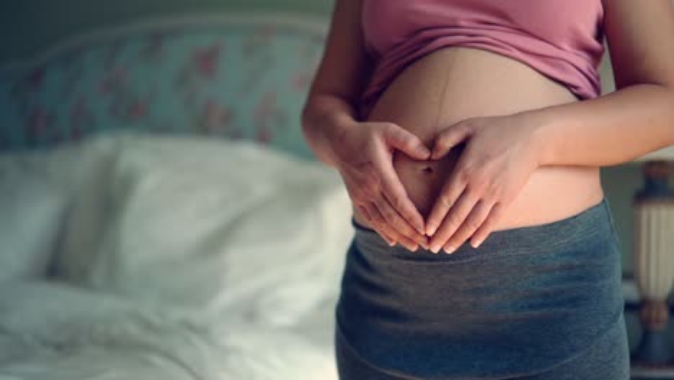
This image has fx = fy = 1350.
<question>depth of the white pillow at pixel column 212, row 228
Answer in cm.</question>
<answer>approx. 245 centimetres</answer>
